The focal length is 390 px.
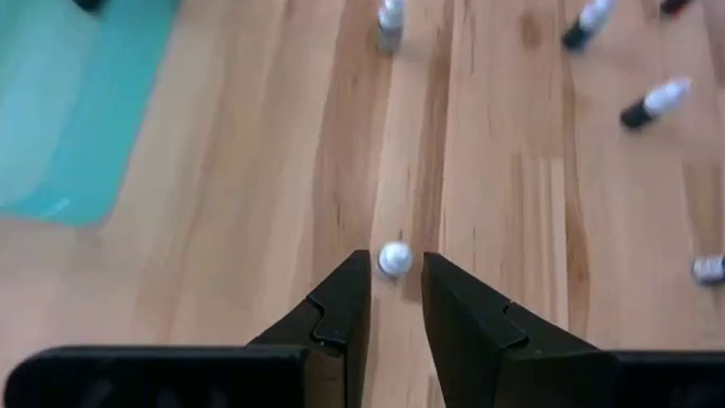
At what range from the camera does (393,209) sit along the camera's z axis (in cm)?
25.2

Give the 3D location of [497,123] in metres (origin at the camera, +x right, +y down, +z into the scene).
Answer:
(0.098, -0.059, 0.278)

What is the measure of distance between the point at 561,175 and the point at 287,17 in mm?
233

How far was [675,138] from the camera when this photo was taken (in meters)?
0.29

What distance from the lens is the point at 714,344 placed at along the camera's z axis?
24.2 cm

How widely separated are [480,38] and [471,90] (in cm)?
5.0

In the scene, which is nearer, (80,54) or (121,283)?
(121,283)

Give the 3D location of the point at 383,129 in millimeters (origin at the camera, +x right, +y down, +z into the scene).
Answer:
(15, -52, 268)

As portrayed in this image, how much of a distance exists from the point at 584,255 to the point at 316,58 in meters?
0.23

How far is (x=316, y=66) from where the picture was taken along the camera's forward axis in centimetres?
27.9

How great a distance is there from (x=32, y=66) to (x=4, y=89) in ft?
0.08

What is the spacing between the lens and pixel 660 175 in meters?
0.28

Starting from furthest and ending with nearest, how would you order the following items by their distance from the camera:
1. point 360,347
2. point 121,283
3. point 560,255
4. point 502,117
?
point 502,117 > point 560,255 > point 121,283 > point 360,347

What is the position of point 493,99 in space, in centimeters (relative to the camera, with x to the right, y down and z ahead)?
(9.8, -7.8, 28.4)

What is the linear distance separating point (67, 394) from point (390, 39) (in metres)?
0.28

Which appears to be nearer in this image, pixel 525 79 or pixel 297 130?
pixel 297 130

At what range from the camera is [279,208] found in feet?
0.81

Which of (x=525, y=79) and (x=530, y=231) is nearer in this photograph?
(x=530, y=231)

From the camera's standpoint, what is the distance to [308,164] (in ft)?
0.84

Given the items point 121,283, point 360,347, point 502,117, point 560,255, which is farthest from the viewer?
point 502,117

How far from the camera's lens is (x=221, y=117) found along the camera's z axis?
261 millimetres

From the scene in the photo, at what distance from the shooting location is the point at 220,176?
0.25 m

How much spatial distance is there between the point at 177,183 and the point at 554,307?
252 millimetres
